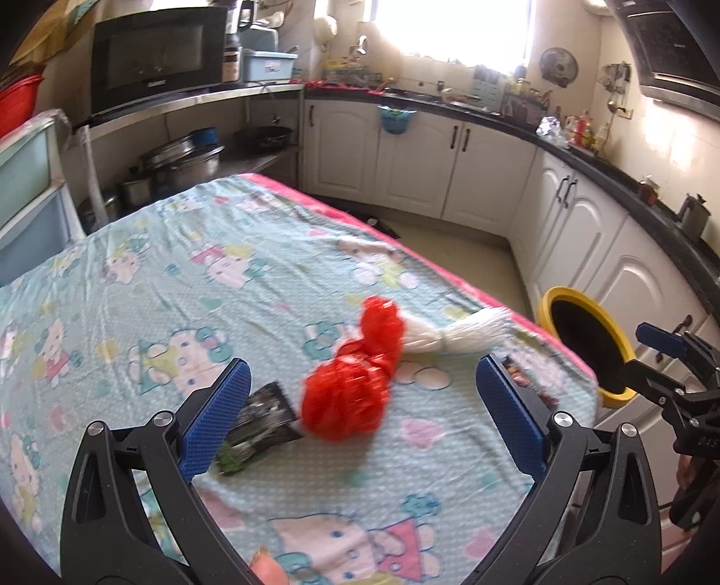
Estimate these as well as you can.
The picture puts the white plastic bag located at x=454, y=335 at a depth of 254 mm.
The picture puts the yellow-rimmed black bin located at x=584, y=347 at a depth of 451 mm.
The picture puts the dark snack wrapper located at x=261, y=416 at a depth of 180 mm.
The picture puts the crumpled red plastic bag located at x=355, y=378 at a depth of 184 mm.
The picture puts the spot at x=458, y=75 at a depth of 1337 mm.
The picture puts the spot at x=289, y=488 at a depth of 156 mm.
